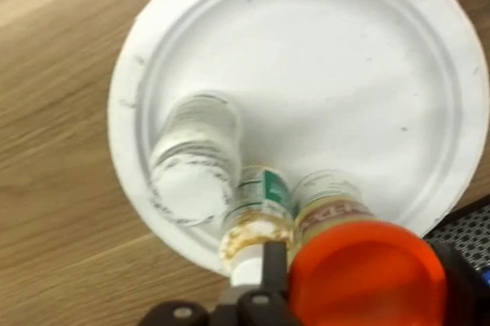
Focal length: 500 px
(1) Width of the white bottle located at column 196, row 153 please. In centimeters, please. Roughly is fine.
Solution: ~4 centimetres
(2) Figure out whether the white bottle located at column 196, row 153 or the white plate is nearer the camera.
Solution: the white bottle
(3) How distant is the white bottle located at column 196, row 153 from the white plate located at column 330, row 38 in centimeters? Roughly is fine.
Solution: ~11 centimetres
